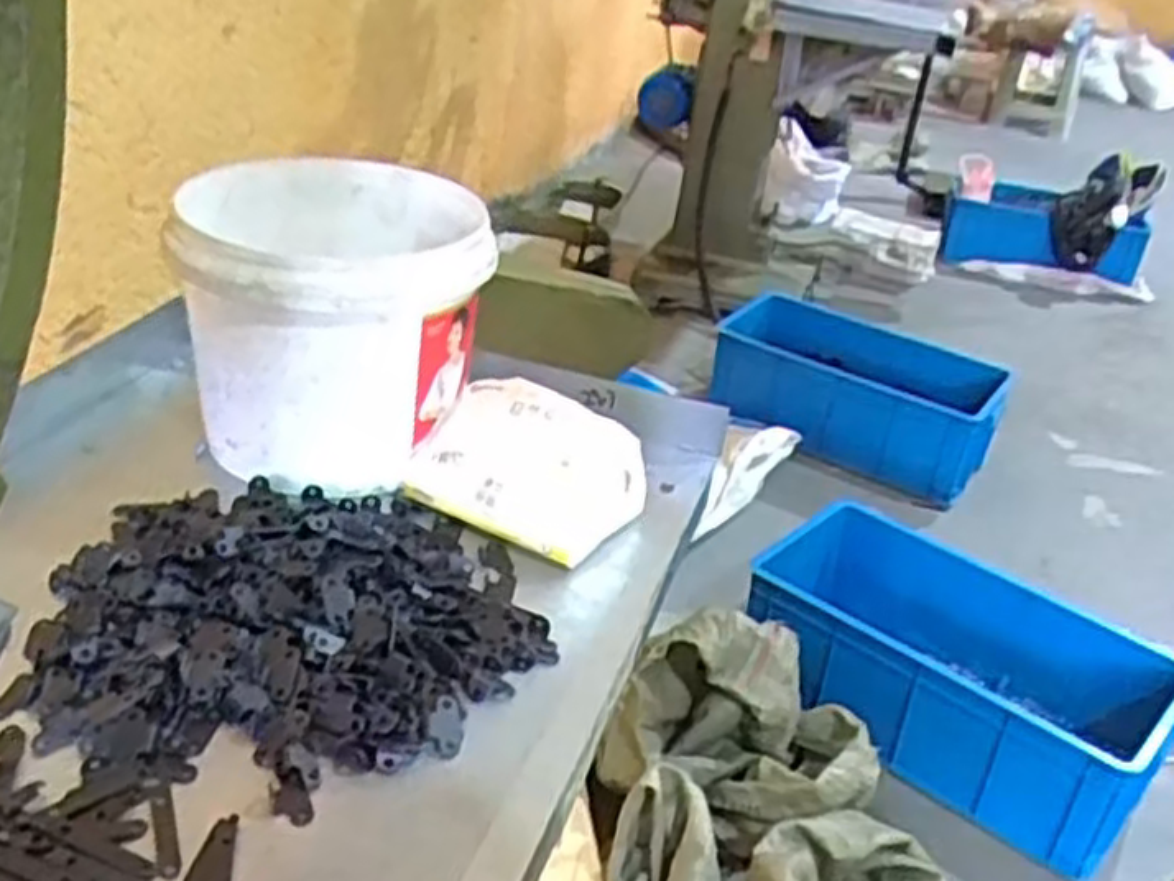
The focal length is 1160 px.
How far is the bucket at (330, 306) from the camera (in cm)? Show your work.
Endpoints: (334, 158), (334, 495)
Actual span: about 21.1 cm
Span in pixels = 495 - 158 = 337 px
Depth = focal length * actual span / span in pixels = 1160 * 21.1 / 337 = 72.6 cm
